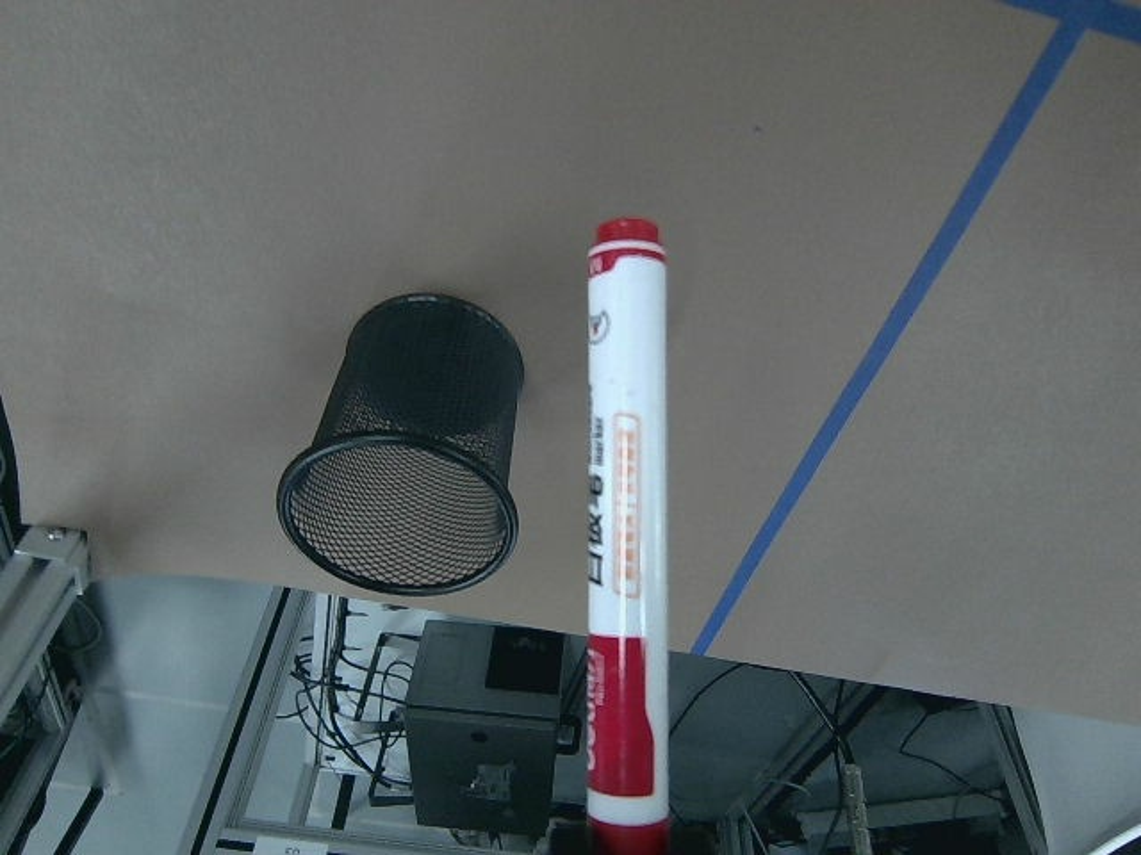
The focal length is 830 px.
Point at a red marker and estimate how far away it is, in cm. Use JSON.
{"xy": [628, 699], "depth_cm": 13.2}
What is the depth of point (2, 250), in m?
0.354
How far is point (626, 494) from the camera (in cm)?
13.4
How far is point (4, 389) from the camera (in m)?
0.403
